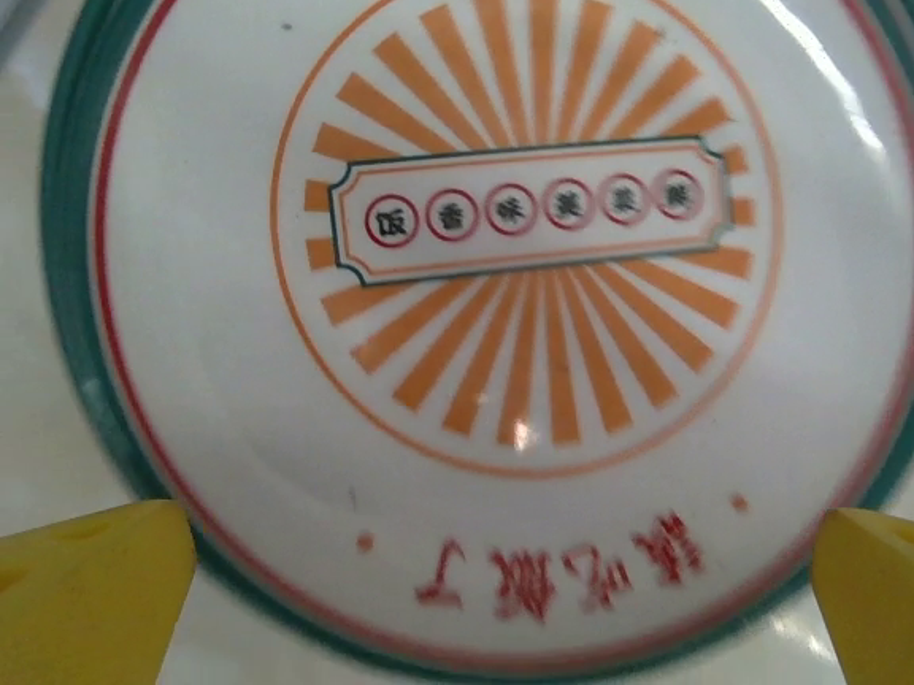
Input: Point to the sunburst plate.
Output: <524, 241>
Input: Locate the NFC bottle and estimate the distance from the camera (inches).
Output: This photo doesn't show any NFC bottle.
